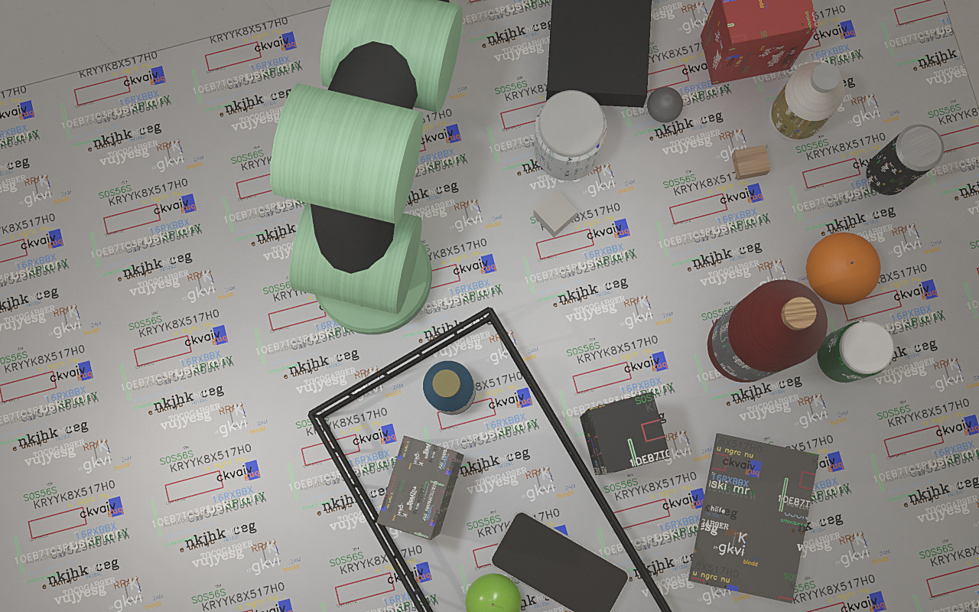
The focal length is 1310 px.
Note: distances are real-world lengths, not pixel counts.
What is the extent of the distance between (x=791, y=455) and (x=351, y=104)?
680mm

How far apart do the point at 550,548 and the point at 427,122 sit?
532 mm

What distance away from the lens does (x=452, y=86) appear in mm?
1606

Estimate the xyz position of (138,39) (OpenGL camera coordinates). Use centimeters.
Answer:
(-64.2, 48.7, -240.0)

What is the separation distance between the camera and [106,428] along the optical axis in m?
1.560

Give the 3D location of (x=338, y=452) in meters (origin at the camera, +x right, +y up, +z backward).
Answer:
(-0.176, -0.170, -1.530)

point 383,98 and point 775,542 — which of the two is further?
point 775,542

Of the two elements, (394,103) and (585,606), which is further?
(585,606)

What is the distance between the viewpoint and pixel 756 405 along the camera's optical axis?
5.078 feet

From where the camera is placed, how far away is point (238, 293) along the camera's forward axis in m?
1.578

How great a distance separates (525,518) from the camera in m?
1.528

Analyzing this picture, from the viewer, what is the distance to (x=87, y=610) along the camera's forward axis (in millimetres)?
1533

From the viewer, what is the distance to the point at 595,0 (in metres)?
1.564

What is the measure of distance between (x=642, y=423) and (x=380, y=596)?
0.398 metres

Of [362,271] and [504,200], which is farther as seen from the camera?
[504,200]

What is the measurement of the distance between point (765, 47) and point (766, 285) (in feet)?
1.044

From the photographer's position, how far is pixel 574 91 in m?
1.478
